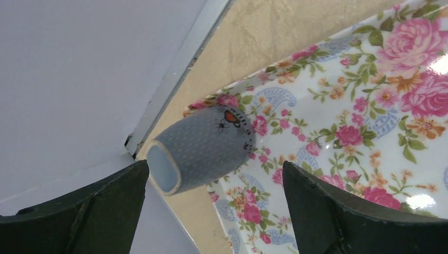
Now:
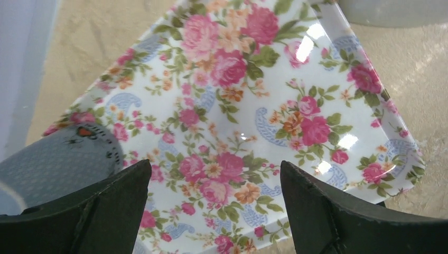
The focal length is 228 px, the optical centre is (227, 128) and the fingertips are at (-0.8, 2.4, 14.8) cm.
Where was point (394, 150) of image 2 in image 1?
out of view
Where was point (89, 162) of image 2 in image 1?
[231, 150]
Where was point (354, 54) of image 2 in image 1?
out of view
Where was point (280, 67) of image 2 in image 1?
out of view
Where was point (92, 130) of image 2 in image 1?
[237, 117]
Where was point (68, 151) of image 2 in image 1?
[218, 134]
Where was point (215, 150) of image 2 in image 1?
[367, 181]
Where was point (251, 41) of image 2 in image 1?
out of view
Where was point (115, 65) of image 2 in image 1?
[289, 59]
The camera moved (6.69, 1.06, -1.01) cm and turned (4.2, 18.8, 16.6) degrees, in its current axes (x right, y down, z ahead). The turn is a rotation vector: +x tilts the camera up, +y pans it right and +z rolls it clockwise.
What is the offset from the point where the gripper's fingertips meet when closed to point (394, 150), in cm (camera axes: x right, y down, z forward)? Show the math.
Same point in image 1: out of view, so can't triangulate
Estimated depth ≈ 17.7 cm
Right of the camera ≈ 13.2 cm
Down from the camera ≈ 1.7 cm
From the fingertips = (right, down, depth) - fingertips = (13.2, 1.7, 17.7) - (-0.8, 2.4, 14.8) = (14.0, -0.7, 2.9) cm
Between the fingers? no
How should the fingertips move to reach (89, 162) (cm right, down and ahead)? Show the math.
Same point in image 1: (231, 150)
Lens distortion: small
Without the rotation = (231, 150) rotated by (-4.2, -18.8, -16.6) degrees = (164, 177)
Parallax in x = 164 - 89 = 75 px
Pixels from centre = 164 - 227 = -63 px
Depth = (focal length * move right - pixels from centre * move ahead) / parallax = (228 * 6.69 - (-63) * (-1.01)) / 75 = (1525.32 - 63.63) / 75 = 1461.69 / 75 = 19.5 cm
Right of the camera = (x - centre x) * depth / focal length = (89 - 227) * 19.5 / 228 = -11.8 cm
Down from the camera = (y - centre y) * depth / focal length = (162 - 128) * 19.5 / 228 = 2.9 cm
From the fingertips = (right, down, depth) - fingertips = (-11.8, 2.9, 19.5) - (-0.8, 2.4, 14.8) = (-11.0, 0.5, 4.7) cm
Between the fingers? no
